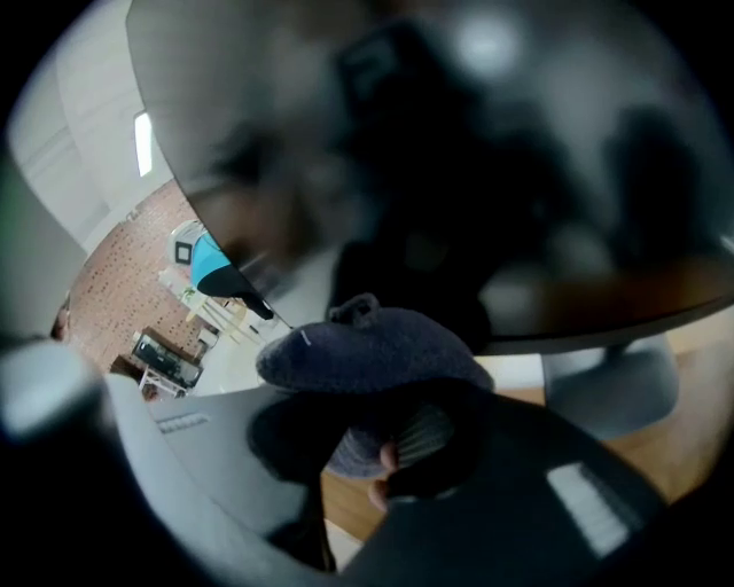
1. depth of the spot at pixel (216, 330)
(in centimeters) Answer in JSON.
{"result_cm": 252.9}
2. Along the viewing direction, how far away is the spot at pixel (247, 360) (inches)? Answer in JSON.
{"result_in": 64.0}
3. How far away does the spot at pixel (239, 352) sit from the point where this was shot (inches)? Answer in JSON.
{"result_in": 71.1}
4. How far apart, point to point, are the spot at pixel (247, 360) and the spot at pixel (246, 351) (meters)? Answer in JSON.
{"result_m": 0.176}
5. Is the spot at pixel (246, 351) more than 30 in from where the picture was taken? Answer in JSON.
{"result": true}
